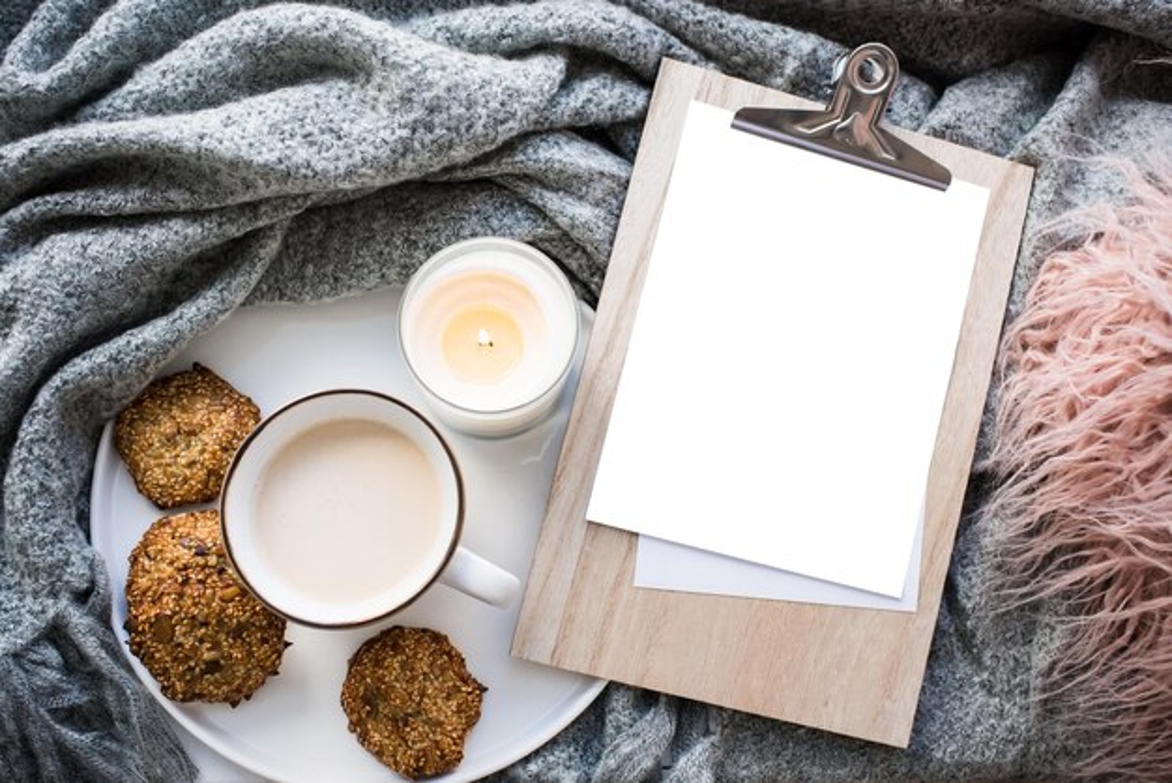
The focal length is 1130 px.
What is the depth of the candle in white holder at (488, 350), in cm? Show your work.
Endpoints: (488, 237), (488, 437)
Real span ~ 11.4 cm
Span in the image = 437 - 237 = 200 px
Depth = focal length * real span / span in the image = 1130 * 11.4 / 200 = 64.4 cm
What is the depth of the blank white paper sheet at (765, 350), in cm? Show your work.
Endpoints: (840, 159), (746, 562)
Real span ~ 24.9 cm
Span in the image = sqrt((840 - 746)**2 + (562 - 159)**2) = 414 px
Depth = focal length * real span / span in the image = 1130 * 24.9 / 414 = 68.0 cm
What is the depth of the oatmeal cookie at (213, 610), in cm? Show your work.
Endpoints: (146, 530), (250, 698)
Real span ~ 11.1 cm
Span in the image = sqrt((250 - 146)**2 + (698 - 530)**2) = 198 px
Depth = focal length * real span / span in the image = 1130 * 11.1 / 198 = 63.3 cm
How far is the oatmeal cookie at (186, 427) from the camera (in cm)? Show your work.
Endpoints: (224, 379), (139, 493)
Real span ~ 8.2 cm
Span in the image = sqrt((224 - 139)**2 + (493 - 379)**2) = 142 px
Depth = focal length * real span / span in the image = 1130 * 8.2 / 142 = 65.3 cm
